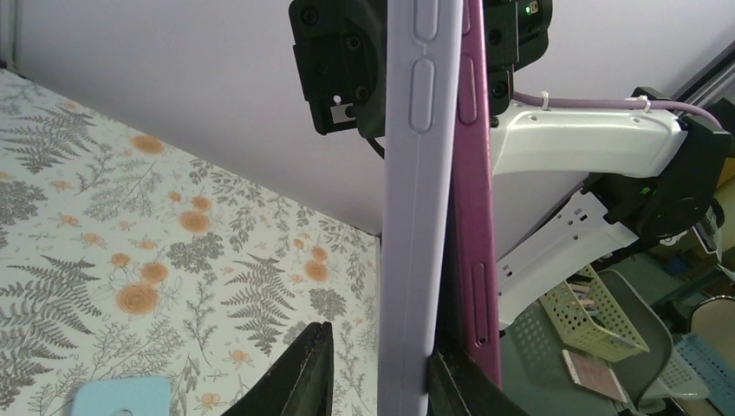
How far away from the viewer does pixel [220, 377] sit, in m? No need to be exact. 0.41 m
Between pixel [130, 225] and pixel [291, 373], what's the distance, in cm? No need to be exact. 51 cm
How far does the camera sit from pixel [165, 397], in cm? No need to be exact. 36 cm
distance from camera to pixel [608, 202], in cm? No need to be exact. 39 cm
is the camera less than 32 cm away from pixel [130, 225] No
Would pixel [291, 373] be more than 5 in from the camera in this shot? No
